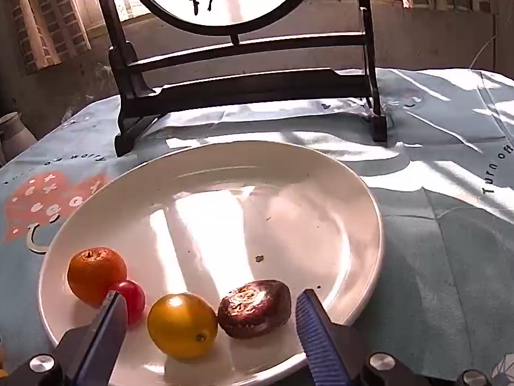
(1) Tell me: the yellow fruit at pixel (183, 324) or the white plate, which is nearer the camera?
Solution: yellow fruit
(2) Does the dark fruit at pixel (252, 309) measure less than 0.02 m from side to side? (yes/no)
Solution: No
